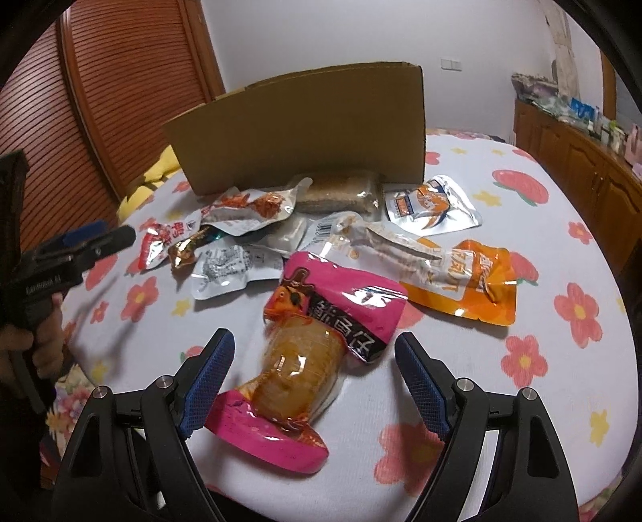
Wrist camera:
Query: Check whether the distance from the camera to point x=360, y=343 exceeds 5 centimeters.
[A] Yes
[B] No
Result: A
Query: Checking: how far is point x=388, y=225 from my camera right now?
[A] 18.3 centimeters
[B] 29.9 centimeters
[C] 11.2 centimeters
Result: A
Query: What's the extra depth of point x=474, y=88 beyond point x=431, y=146?
[A] 96.6 centimeters
[B] 142.9 centimeters
Result: A
Query: From where this photo was taken, how far away is point x=337, y=241?
[A] 17.3 centimeters
[B] 9.1 centimeters
Result: A
Query: Work out how far point x=337, y=241 is from point x=360, y=343.
[A] 8.0 centimeters
[B] 17.6 centimeters
Result: A
